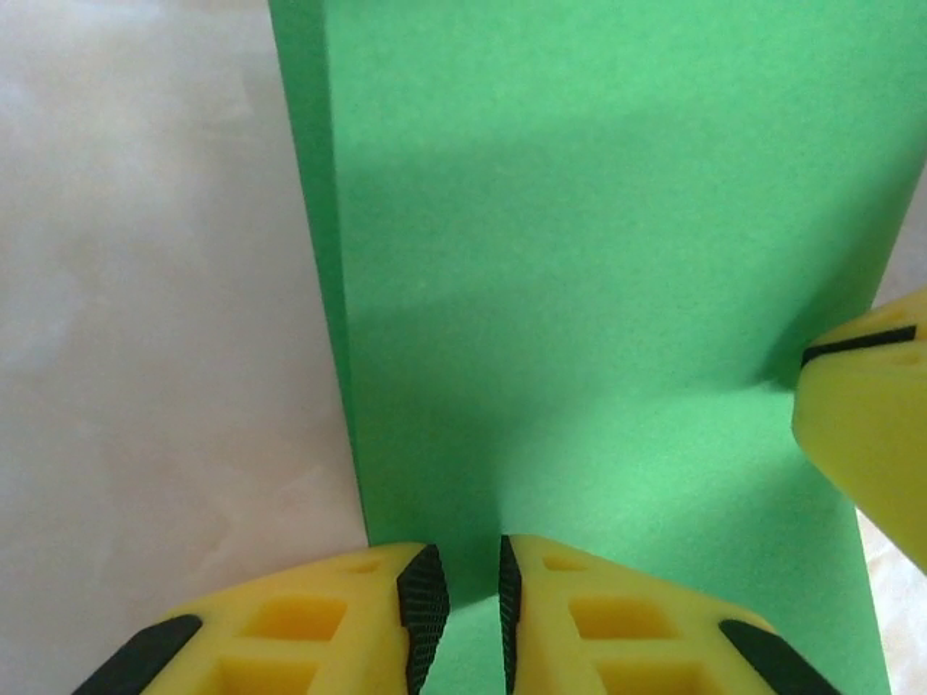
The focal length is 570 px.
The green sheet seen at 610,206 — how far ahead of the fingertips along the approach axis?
18 millimetres
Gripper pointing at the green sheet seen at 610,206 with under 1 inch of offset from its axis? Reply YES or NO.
NO
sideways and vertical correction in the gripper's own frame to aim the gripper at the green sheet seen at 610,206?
right: 23 millimetres; up: 54 millimetres
